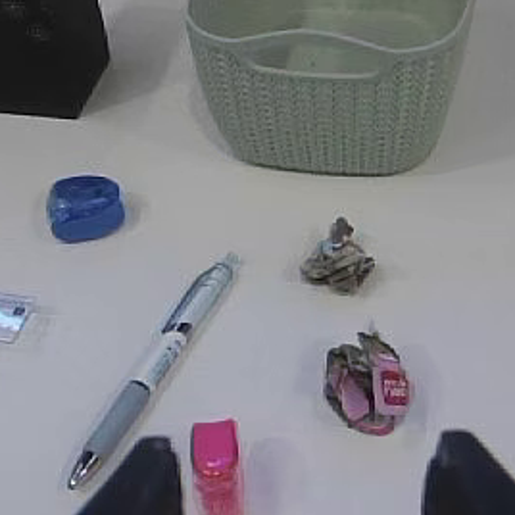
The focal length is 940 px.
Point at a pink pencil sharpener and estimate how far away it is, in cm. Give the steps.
Location: (214, 439)
Endpoints: (192, 477), (240, 473)
Apparent span = sqrt((240 - 192)**2 + (477 - 473)**2) = 48 px
True span ~ 1.9 cm
Depth = focal length * true span / apparent span = 940 * 1.9 / 48 = 37.2 cm
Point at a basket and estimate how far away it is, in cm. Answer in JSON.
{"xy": [329, 10], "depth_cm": 66.8}
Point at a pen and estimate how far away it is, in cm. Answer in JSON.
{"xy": [214, 281], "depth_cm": 47.6}
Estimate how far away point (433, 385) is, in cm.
43.6
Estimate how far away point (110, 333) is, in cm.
46.5
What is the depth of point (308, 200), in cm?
53.1
